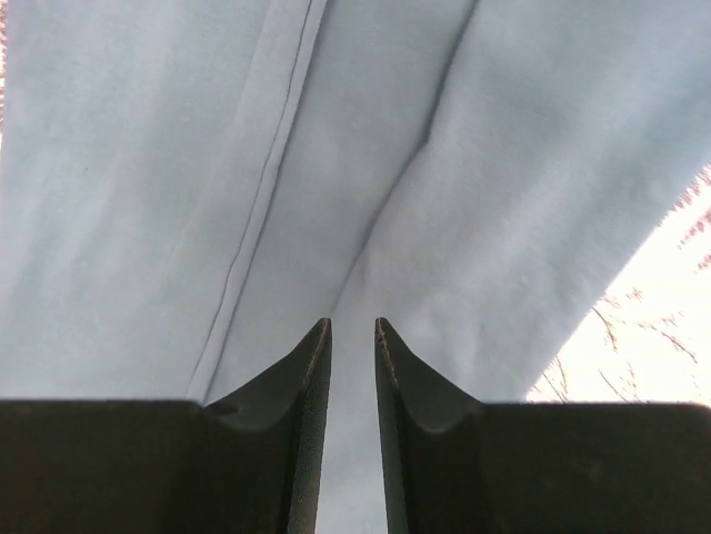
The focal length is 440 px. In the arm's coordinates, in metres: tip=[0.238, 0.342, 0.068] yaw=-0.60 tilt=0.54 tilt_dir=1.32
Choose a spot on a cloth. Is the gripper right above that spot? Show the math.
Cloth: at (233, 172)
Where the gripper would land: (375, 275)
Error right in the picture ≈ -0.062 m
Error up in the picture ≈ 0.043 m
Picture right, in the arm's axes = (cos(yaw), sin(yaw)) = (cos(-0.60), sin(-0.60)) = (0.825, -0.565)
Picture up, in the arm's axes = (-sin(yaw), cos(yaw)) = (0.565, 0.825)
Move = error right * picture right + error up * picture up = -0.062 * (0.825, -0.565) + 0.043 * (0.565, 0.825) = (-0.027, 0.071) m
Goal = tip + move = (0.238, 0.342) + (-0.027, 0.071) = (0.211, 0.413) m
Length of the move = sqrt((-0.027)^2 + 0.071^2) = 0.076 m
Lined up (within 0.02 m)? 0.076 >= 0.02, so no
